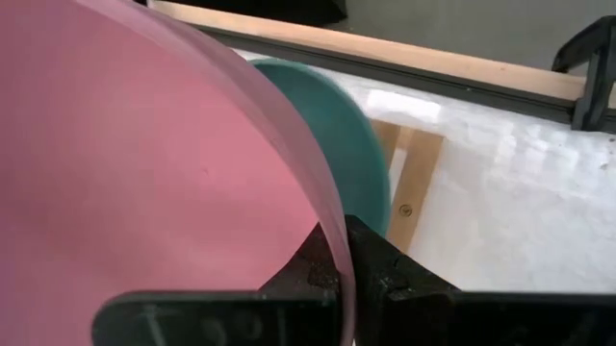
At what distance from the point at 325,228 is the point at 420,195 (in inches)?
6.27

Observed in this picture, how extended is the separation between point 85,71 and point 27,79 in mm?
22

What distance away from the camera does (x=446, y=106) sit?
1.164 ft

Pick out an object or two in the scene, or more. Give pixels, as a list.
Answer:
- teal green bowl (347,144)

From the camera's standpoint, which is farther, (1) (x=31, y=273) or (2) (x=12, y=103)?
(1) (x=31, y=273)

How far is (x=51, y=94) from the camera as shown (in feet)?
0.36

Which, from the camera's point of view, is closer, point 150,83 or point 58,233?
point 150,83

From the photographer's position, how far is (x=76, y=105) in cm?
11.4

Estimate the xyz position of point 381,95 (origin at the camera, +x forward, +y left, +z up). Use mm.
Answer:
(384, -85, 97)

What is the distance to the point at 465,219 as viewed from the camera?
14.48 inches

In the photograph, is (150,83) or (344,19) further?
(344,19)

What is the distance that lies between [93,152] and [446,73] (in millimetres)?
332

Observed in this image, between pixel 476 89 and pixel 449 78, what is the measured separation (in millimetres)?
30

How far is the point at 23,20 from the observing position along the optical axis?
0.10 metres

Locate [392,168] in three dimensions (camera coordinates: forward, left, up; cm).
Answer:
(22.3, -5.7, 0.5)

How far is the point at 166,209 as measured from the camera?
0.14m

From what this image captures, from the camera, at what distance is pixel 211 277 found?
0.14 meters

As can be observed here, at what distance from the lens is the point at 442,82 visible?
0.34m
